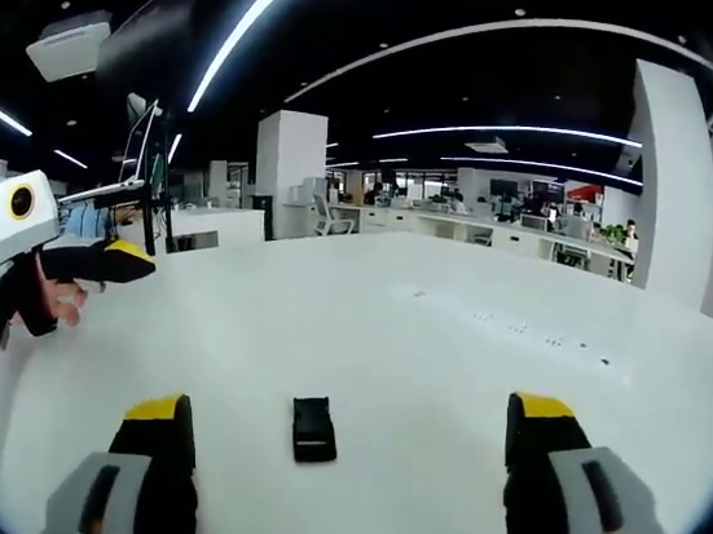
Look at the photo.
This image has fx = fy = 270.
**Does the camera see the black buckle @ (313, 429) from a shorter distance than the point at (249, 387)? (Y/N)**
Y.

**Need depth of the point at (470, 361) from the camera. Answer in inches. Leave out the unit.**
7.6

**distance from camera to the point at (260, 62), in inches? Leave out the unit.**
104.5

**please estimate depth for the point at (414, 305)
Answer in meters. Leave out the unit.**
0.305

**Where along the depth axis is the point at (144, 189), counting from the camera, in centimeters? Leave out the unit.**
57.0

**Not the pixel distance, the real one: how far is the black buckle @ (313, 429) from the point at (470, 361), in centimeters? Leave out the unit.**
13.9

